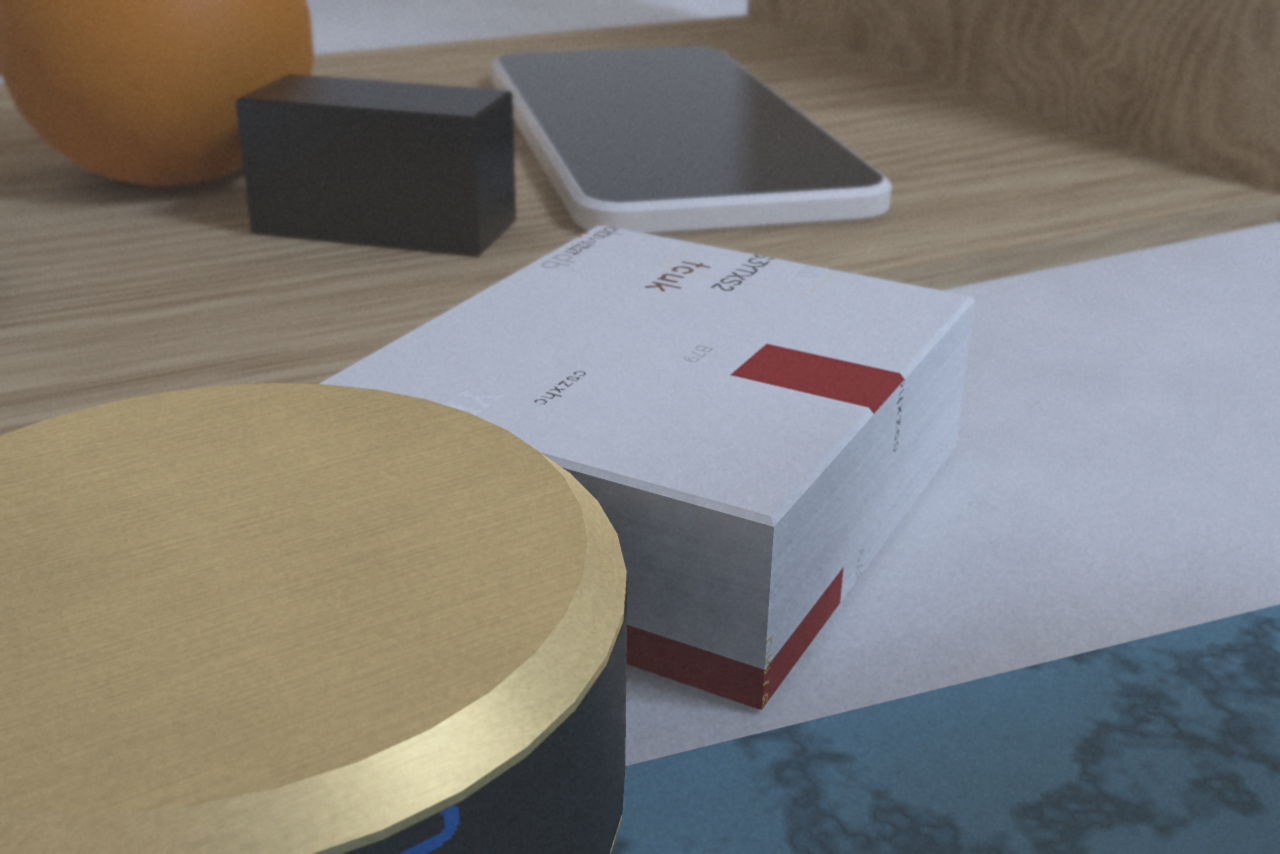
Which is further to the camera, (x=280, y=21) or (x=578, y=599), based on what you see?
(x=280, y=21)

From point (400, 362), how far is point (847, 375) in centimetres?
6.3

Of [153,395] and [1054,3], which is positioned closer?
[153,395]

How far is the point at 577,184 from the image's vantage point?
31.8 cm

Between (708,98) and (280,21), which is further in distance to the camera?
(708,98)

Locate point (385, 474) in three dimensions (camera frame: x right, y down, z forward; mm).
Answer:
(-28, 5, 155)

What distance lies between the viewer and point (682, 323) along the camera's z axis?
0.697ft

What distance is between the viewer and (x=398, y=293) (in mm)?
279

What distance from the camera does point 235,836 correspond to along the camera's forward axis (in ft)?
0.354

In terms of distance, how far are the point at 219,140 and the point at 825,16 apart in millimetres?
254

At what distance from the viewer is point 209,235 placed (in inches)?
12.13

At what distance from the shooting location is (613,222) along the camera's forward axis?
12.09 inches

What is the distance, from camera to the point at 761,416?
0.606 feet

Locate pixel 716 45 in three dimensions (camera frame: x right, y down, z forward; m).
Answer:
(0.027, -0.134, 0.490)

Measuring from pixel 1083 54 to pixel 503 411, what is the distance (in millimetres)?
272

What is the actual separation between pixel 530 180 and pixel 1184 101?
0.172 m

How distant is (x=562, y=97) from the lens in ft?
1.274
